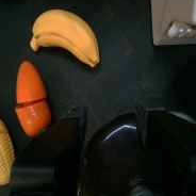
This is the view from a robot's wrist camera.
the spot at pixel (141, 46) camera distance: 8.0 in
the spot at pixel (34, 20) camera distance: 8.8 in
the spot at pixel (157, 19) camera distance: 7.3 in
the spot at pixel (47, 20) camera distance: 7.7 in
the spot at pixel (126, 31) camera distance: 8.2 in
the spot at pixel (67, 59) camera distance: 8.4 in
